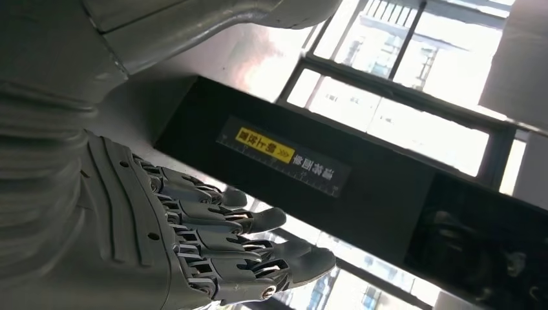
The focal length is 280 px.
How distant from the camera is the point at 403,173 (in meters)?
0.391

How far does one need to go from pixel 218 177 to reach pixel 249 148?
63 mm

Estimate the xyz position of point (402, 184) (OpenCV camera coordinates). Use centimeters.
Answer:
(18.1, 3.7, 38.7)

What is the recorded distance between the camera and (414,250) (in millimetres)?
366

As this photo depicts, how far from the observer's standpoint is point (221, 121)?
428 millimetres

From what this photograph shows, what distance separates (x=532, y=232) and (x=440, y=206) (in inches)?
4.61

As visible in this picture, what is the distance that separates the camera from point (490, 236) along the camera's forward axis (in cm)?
36.3

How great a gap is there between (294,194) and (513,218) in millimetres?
293

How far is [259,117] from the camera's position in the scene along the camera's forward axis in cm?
42.4

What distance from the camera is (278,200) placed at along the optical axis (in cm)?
39.5

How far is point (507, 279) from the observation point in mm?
350

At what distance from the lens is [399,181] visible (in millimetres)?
389

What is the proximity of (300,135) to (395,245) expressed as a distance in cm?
20.0

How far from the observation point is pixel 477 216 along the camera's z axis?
370 mm

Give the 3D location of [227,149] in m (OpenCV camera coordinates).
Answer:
(-0.069, -0.013, 0.418)

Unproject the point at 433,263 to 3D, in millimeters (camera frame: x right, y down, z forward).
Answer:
(211, 139, 361)

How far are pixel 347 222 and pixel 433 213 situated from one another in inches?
4.56

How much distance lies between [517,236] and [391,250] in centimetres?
16.4
